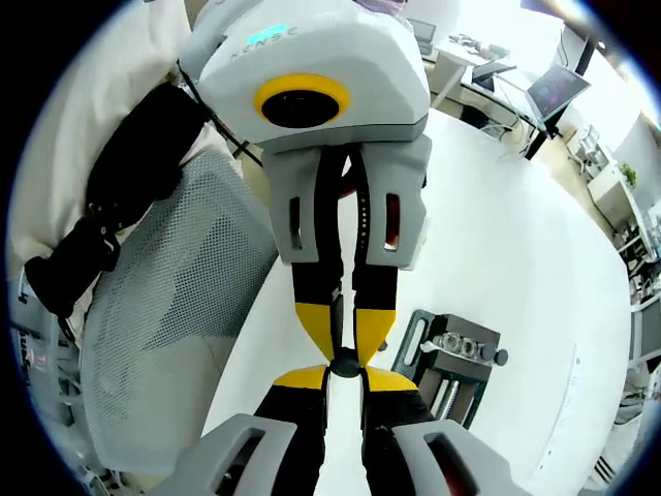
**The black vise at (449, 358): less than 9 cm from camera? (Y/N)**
N

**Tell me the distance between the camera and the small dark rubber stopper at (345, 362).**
approx. 11.5 cm

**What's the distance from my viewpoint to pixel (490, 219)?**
approx. 29.7 cm

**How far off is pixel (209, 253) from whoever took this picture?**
approx. 22.3 cm

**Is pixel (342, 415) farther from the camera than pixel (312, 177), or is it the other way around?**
pixel (342, 415)

